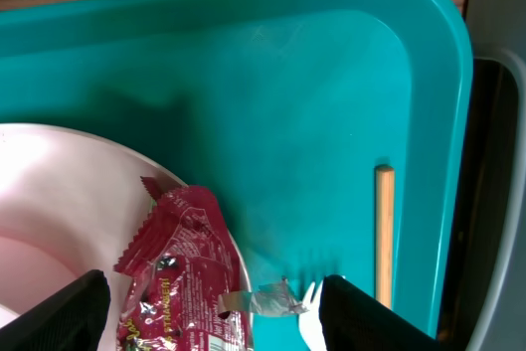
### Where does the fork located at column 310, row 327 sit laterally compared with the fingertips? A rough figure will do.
5cm to the right

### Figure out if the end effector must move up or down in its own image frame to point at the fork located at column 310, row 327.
Down

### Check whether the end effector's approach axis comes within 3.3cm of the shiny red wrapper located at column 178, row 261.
Yep

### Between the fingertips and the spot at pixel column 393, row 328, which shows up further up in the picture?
The fingertips

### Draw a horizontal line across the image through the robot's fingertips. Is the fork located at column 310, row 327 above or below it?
Below

